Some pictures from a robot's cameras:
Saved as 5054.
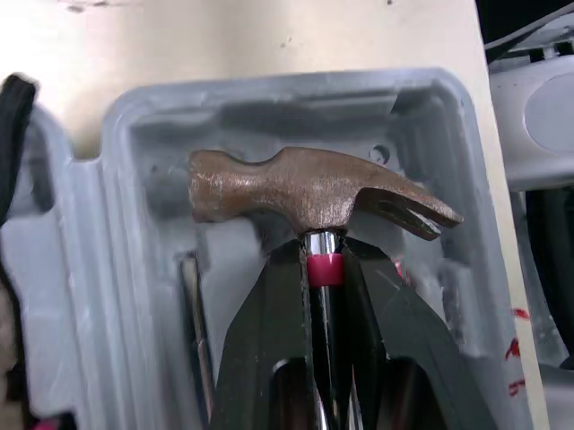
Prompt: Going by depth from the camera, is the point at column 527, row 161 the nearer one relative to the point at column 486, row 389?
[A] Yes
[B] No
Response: B

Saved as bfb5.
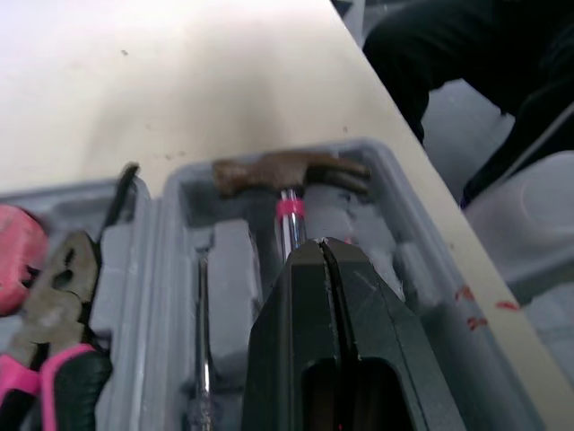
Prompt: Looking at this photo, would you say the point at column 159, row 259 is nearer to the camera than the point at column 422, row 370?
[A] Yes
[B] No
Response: B

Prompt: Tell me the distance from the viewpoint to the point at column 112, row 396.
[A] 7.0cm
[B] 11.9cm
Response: B

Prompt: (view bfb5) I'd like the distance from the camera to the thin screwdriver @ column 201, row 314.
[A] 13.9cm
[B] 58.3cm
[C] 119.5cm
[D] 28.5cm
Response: A

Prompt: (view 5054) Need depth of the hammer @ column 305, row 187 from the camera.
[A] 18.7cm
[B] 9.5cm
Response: B

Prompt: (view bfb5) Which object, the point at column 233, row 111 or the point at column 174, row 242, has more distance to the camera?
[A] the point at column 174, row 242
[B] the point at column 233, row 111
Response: B

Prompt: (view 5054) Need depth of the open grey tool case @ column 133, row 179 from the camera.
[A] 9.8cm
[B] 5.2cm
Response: A

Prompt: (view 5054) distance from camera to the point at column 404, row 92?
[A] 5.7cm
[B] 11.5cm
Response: B

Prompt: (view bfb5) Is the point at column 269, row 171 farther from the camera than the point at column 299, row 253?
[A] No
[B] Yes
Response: B

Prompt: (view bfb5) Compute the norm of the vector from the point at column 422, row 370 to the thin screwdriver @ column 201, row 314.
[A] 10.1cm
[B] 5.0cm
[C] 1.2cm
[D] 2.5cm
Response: A

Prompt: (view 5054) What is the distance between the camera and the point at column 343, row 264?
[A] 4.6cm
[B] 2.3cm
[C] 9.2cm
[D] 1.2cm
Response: C

